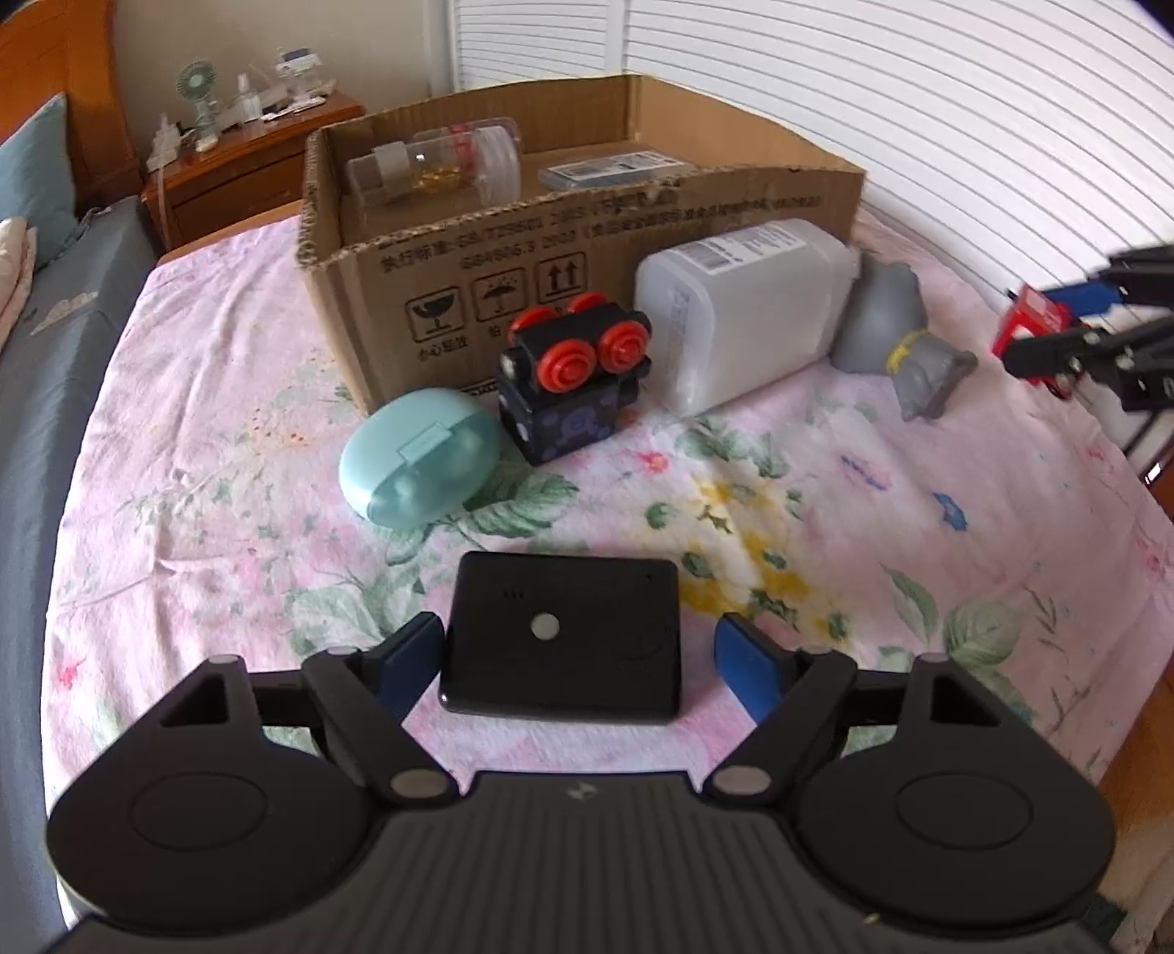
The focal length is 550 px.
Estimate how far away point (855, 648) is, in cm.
15.4
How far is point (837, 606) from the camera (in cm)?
16.3
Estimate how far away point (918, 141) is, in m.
0.363
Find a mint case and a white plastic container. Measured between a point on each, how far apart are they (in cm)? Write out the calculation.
Mint case: pixel (419, 459), depth ≈ 17.0 cm
White plastic container: pixel (742, 309), depth ≈ 17.2 cm
Offset across the image ≈ 11.8 cm
Depth offset = 17.2 - 17.0 = 0.2 cm
Total distance = √(offset across the image² + depth offset²) = √(11.8² + 0.2²) = 11.8 cm
